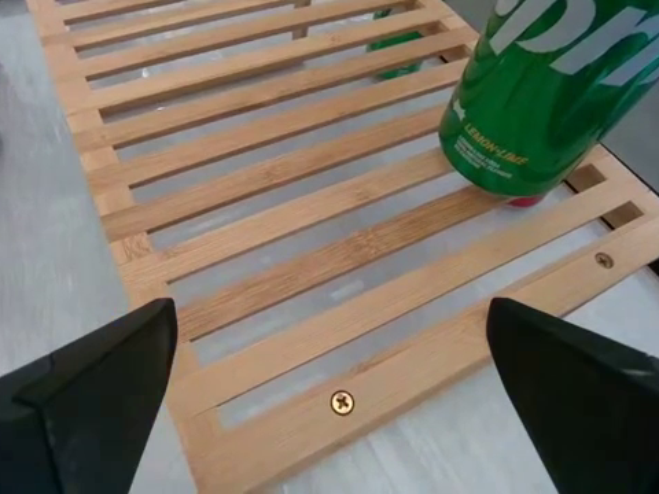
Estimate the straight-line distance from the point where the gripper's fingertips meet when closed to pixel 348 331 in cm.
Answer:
7.3

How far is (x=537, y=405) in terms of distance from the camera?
0.095 metres

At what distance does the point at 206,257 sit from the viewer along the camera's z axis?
0.189 meters

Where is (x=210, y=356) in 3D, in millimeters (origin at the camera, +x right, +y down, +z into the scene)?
(-91, 84, 337)

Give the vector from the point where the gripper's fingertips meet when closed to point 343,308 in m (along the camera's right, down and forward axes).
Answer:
(0.003, 0.007, 0.076)

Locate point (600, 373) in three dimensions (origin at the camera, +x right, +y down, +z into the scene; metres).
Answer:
(0.046, 0.022, 0.079)

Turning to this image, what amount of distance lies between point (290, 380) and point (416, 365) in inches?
7.05

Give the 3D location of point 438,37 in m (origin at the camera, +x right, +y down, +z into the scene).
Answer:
(0.070, -0.136, 0.295)

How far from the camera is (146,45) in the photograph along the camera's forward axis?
256 mm

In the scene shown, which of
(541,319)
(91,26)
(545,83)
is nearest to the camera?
(541,319)

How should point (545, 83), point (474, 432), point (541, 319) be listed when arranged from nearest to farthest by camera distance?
point (541, 319), point (545, 83), point (474, 432)

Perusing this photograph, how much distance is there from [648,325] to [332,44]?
361 mm

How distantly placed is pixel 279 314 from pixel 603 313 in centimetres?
28.4

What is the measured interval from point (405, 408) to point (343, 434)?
0.028 metres

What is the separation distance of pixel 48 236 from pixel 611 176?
0.412 metres

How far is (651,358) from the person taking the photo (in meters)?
0.079

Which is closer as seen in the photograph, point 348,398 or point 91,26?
point 348,398

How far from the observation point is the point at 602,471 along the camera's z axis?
3.13 inches

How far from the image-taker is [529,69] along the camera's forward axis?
16.9 cm

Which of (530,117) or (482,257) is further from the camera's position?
(482,257)

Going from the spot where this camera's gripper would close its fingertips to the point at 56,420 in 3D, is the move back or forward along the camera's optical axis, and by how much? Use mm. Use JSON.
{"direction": "back", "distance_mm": 52}

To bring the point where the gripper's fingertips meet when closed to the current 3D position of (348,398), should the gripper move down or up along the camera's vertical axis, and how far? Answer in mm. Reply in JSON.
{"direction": "down", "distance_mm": 38}

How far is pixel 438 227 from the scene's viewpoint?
21.4cm

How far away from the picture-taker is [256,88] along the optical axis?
0.807ft

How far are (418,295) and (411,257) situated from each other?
0.184 meters

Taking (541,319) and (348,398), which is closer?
(541,319)

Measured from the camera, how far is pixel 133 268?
0.182 metres
